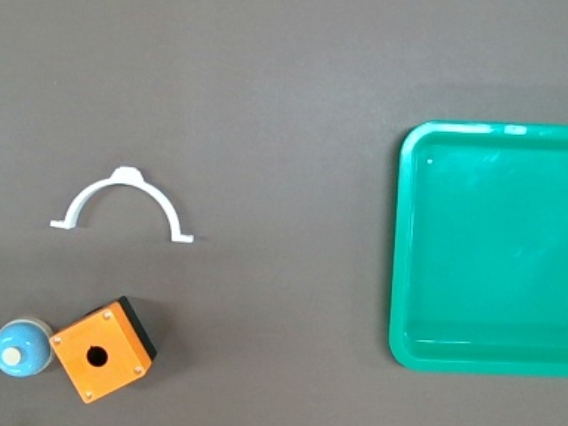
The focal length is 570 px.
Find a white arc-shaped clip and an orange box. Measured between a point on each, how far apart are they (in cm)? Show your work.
White arc-shaped clip: pixel (124, 175), depth ≈ 60.3 cm
Orange box: pixel (105, 349), depth ≈ 57.3 cm
Difference in the image plane ≈ 17.9 cm
Depth difference = 60.3 − 57.3 = 3.0 cm
Straight-line distance = √(difference in the image plane² + depth difference²) = √(17.9² + 3.0²) = 18.1 cm
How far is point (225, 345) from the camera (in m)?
0.638
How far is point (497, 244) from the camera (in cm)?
62.2
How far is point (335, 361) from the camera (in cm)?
63.9
